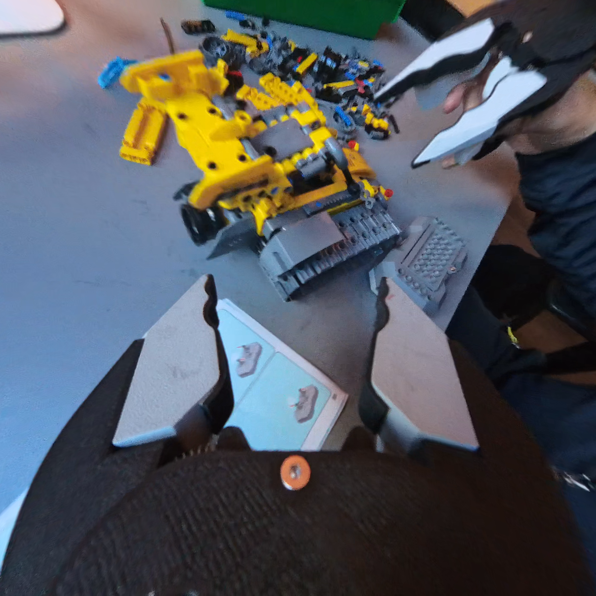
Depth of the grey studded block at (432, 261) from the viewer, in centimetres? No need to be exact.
Approx. 22 cm
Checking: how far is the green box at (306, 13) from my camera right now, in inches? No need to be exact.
Approx. 14 in
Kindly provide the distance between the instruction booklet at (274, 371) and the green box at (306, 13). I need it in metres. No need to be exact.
Approx. 0.48 m
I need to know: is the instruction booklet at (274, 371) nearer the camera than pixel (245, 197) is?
No
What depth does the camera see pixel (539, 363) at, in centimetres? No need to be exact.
Approx. 35 cm
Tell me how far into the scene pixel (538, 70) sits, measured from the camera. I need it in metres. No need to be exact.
Approx. 0.19 m
